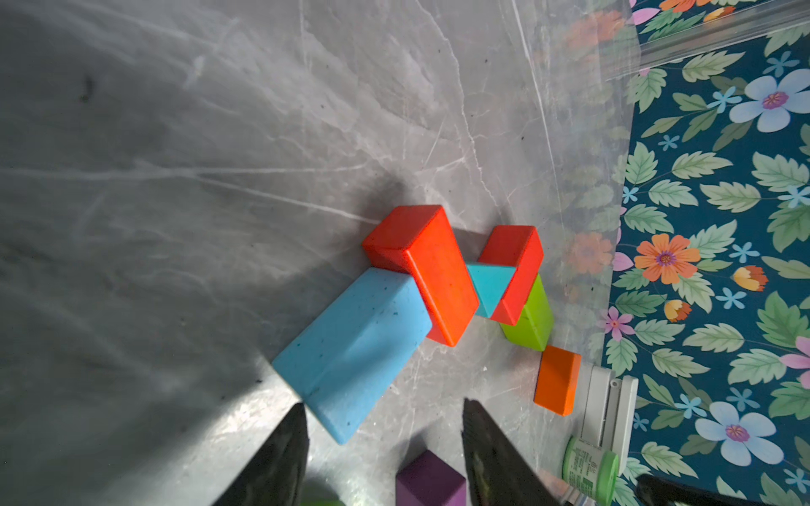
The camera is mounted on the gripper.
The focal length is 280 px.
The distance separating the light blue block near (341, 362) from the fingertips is 0.024m.
